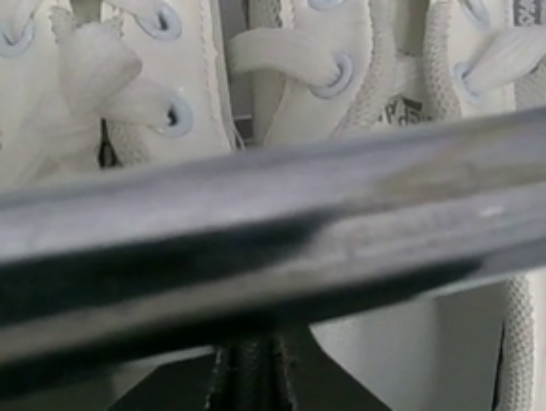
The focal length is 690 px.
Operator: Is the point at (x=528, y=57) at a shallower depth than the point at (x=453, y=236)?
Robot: Nope.
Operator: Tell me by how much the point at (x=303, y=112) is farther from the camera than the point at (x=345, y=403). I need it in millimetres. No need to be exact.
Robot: 46 mm.
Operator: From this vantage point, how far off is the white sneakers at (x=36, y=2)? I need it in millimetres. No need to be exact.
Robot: 133 mm, roughly.
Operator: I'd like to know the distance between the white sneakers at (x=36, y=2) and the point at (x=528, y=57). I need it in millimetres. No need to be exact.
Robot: Around 98 mm, point to point.
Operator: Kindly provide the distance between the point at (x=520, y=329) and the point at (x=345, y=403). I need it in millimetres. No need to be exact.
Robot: Estimated: 72 mm.
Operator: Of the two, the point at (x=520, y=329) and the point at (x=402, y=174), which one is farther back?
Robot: The point at (x=520, y=329) is the farther one.
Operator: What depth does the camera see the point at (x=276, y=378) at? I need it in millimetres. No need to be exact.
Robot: Approximately 104 mm.
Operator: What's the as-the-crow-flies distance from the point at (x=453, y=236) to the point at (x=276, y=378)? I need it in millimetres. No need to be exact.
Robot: They're about 39 mm apart.
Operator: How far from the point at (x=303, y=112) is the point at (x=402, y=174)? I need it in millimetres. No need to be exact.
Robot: Just about 59 mm.
